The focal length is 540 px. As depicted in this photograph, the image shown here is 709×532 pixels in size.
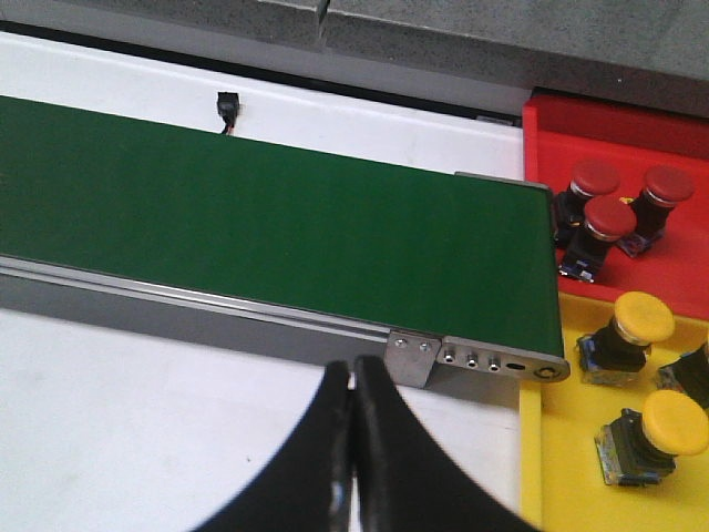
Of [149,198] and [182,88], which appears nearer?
[149,198]

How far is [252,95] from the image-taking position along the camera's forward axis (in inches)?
23.13

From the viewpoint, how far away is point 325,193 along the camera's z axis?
0.411m

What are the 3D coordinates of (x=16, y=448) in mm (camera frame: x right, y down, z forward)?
(-213, 124, 350)

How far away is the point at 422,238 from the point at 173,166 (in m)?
0.195

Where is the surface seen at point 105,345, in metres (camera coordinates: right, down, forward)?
(-0.178, 0.067, 0.399)

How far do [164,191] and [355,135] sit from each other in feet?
0.745

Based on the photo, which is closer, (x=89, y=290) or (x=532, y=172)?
(x=89, y=290)

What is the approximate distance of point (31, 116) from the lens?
0.441 meters

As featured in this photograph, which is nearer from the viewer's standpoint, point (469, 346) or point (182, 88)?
point (469, 346)

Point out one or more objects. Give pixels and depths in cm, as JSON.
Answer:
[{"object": "red tray", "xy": [622, 124], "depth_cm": 55.8}, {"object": "yellow tray", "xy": [558, 477], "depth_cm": 36.1}, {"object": "small black connector", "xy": [226, 110], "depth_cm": 55.1}]

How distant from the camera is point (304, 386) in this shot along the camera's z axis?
0.391 meters

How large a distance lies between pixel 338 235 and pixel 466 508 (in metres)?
0.326

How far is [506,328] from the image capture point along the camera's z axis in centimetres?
34.9

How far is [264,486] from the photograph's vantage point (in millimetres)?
70

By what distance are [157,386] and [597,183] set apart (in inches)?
14.20

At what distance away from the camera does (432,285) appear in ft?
1.202

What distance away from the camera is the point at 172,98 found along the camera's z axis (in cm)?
57.6
